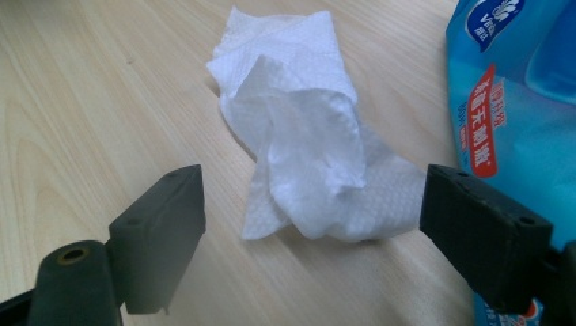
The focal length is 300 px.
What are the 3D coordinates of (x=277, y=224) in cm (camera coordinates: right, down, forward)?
(-0.4, 2.7, 12.6)

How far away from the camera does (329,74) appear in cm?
15.0

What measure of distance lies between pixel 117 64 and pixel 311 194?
178 mm

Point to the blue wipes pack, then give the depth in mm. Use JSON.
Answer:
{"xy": [516, 87], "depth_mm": 110}

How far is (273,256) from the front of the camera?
0.132 m

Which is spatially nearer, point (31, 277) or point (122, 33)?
point (31, 277)

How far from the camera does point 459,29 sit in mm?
167

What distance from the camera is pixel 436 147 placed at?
0.152 meters

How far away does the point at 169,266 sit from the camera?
2.83 inches

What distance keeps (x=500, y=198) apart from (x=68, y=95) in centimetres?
23.8

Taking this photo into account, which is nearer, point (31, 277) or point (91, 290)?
point (91, 290)

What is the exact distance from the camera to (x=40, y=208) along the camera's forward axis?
15.3cm

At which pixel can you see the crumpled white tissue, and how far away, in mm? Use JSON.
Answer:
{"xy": [306, 156], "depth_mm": 127}

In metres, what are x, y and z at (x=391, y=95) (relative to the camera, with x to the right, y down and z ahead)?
(0.061, -0.039, 0.171)

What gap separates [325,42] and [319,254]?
0.125 metres

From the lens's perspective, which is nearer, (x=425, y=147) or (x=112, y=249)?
(x=112, y=249)

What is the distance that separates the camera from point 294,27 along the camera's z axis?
189mm

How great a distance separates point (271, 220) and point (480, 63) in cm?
12.9

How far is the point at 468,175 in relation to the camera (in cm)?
8.2
